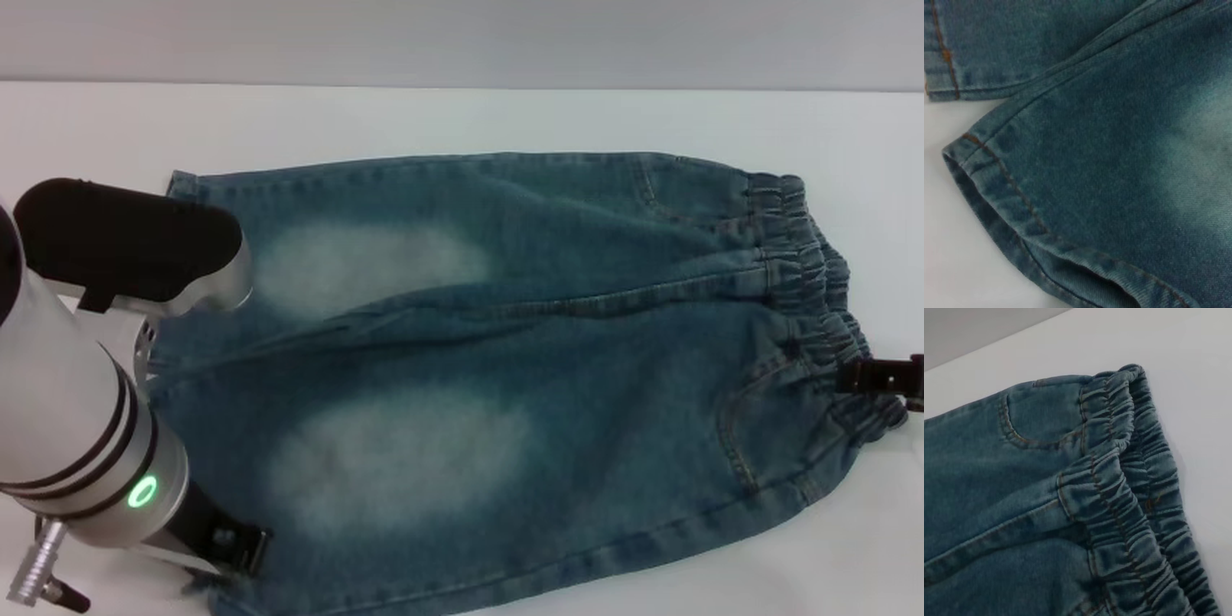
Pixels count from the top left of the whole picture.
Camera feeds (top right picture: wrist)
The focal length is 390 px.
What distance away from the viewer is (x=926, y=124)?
22.6 cm

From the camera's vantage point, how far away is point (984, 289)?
0.213m

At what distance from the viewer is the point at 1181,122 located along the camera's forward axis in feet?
0.719

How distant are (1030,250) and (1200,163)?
0.105 meters

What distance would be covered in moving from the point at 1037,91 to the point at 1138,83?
5.7 centimetres

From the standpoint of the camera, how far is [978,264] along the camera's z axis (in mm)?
215

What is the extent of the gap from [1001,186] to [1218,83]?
13.4 cm

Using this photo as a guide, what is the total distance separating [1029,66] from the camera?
22.5 centimetres

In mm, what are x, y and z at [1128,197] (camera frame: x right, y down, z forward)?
(28, 24, 216)

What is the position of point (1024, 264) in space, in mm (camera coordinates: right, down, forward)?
(-29, 60, 213)

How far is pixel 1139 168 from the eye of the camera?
0.712ft

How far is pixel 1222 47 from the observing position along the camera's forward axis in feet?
0.720

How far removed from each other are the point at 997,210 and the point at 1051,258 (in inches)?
1.55

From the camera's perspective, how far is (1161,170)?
0.217 m

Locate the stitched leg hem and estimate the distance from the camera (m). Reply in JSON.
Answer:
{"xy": [997, 174], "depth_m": 0.214}
